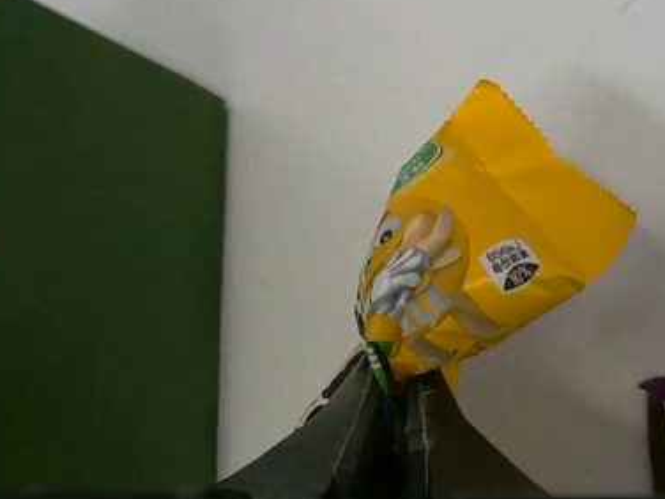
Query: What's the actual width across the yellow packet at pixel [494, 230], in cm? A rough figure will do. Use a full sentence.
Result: The yellow packet at pixel [494, 230] measures 5 centimeters across.
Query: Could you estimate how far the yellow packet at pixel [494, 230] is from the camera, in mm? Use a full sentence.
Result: Seen from the camera, the yellow packet at pixel [494, 230] lies at a depth of 124 millimeters.
